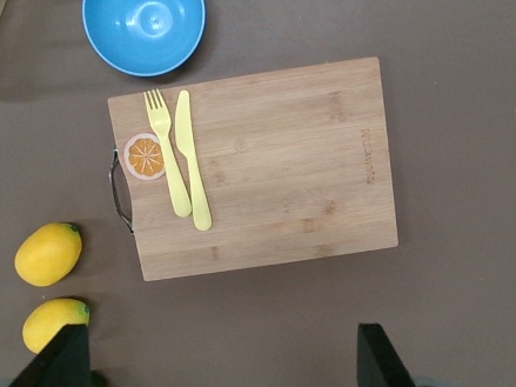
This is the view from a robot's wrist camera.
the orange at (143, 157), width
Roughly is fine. Best guess: 47 mm.
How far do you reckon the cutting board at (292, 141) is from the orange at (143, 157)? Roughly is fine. I get 180 mm.
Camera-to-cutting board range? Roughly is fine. Approximately 551 mm.
